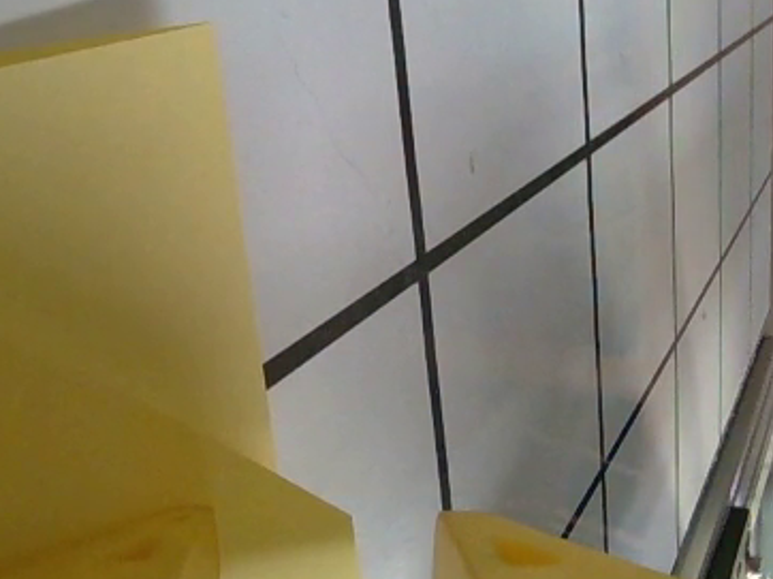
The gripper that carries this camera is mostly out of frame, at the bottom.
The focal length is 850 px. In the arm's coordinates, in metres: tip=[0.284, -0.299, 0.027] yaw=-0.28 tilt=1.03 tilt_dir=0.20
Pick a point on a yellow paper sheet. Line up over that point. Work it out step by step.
Yellow paper sheet: at (43, 195)
Where the gripper would land: (254, 533)
Gap right in the picture ~ -0.024 m
Gap up in the picture ~ 0.039 m
Picture right, in the arm's axes = (cos(yaw), sin(yaw)) = (cos(-0.28), sin(-0.28)) = (0.961, -0.276)
Picture up, in the arm's axes = (-sin(yaw), cos(yaw)) = (0.276, 0.961)
Move = gap right * picture right + gap up * picture up = -0.024 * (0.961, -0.276) + 0.039 * (0.276, 0.961) = (-0.012, 0.044) m
Target = tip + move = (0.284, -0.299) + (-0.012, 0.044) = (0.272, -0.255) m
Length of the move = sqrt((-0.012)**2 + 0.044**2) = 0.046 m
Lined up already (within 0.02 m)? 0.046 >= 0.02, so no
